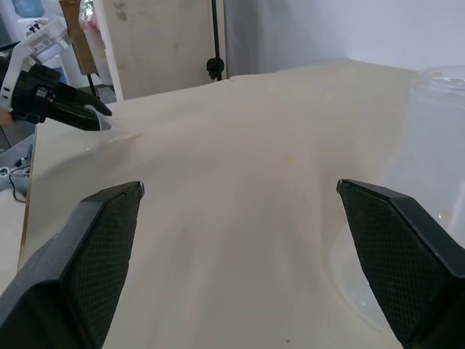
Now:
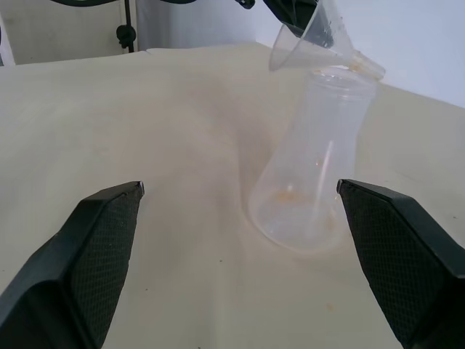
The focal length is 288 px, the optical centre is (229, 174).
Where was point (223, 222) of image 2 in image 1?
[304, 266]
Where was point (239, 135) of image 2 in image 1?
[326, 161]
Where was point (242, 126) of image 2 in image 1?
[329, 151]
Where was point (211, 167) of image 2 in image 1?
[293, 198]
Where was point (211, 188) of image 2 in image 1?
[292, 222]
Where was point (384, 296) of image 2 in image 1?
on the gripper
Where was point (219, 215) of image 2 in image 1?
[300, 256]
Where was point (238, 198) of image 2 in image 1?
[323, 237]
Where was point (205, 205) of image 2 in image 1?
[284, 242]
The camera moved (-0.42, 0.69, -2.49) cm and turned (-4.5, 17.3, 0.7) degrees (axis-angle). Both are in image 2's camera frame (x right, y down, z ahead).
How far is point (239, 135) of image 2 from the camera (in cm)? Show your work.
Match in image 1: (326, 161)
Lens distortion: small
Without the rotation = (326, 161) rotated by (4.5, -17.3, -0.7) degrees = (236, 139)
Disparity in y = 139 - 135 = 4 px, too small to triangulate
Depth ≈ 34.0 cm
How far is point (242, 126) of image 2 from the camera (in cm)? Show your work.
Match in image 1: (329, 151)
Lens distortion: small
Without the rotation = (329, 151) rotated by (4.5, -17.3, -0.7) degrees = (238, 129)
Disparity in x = 238 - 242 = -4 px, too small to triangulate
Depth ≈ 35.8 cm
